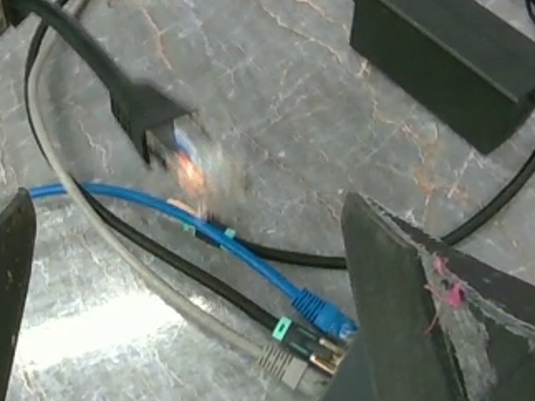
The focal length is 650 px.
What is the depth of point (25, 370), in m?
0.34
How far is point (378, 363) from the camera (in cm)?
12.4
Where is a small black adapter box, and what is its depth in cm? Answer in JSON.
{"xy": [462, 62], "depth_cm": 31.9}
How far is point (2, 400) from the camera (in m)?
0.12
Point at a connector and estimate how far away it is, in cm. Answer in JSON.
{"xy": [320, 314], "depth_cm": 31.3}
